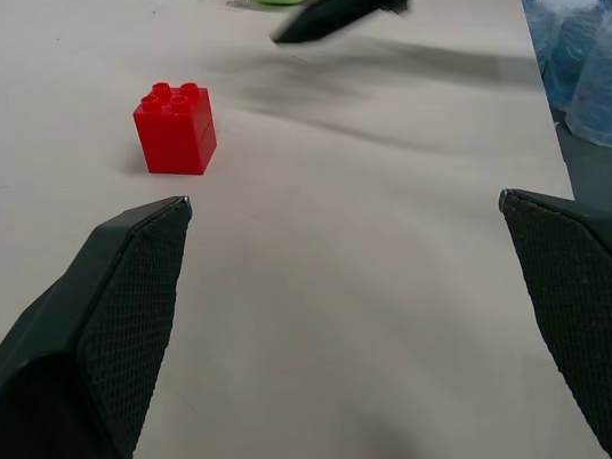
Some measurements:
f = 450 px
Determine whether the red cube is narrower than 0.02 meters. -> No
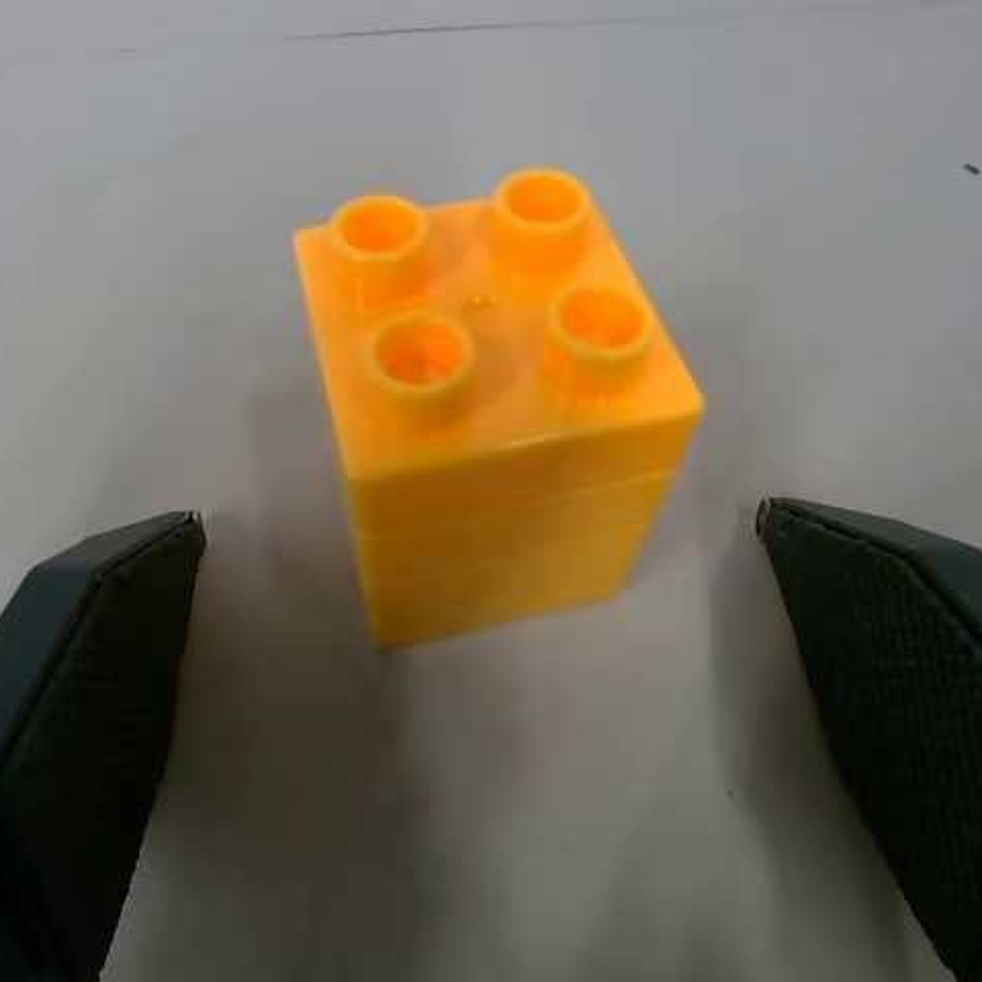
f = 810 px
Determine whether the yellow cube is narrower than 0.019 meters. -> No
